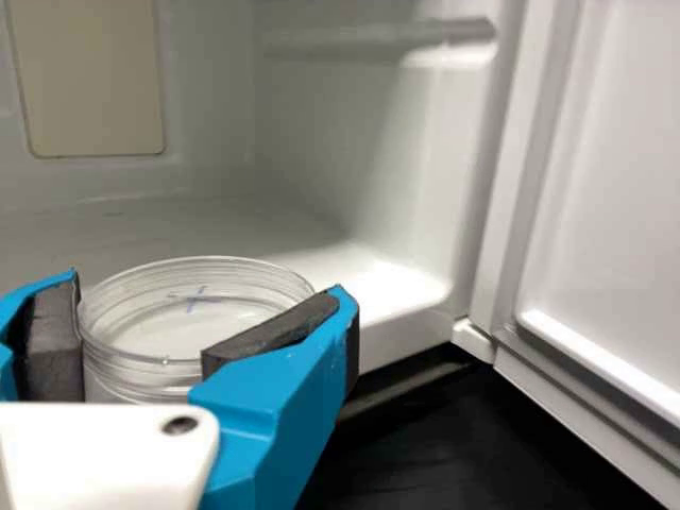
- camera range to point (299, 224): 397 millimetres
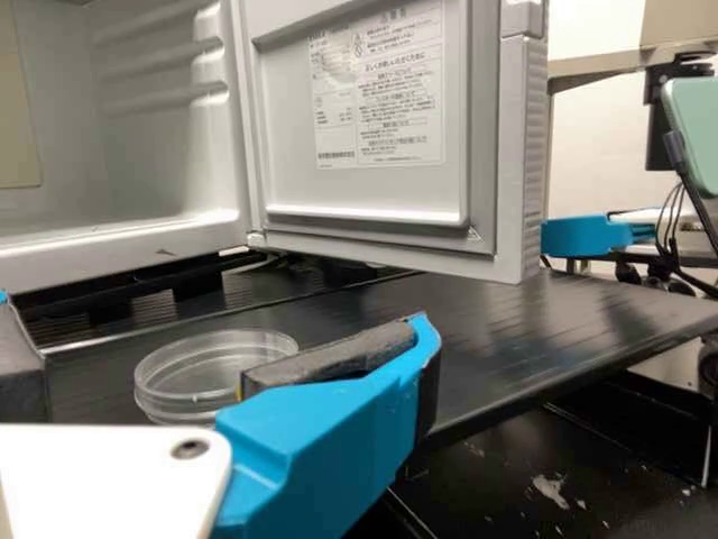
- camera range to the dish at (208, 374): 312 millimetres
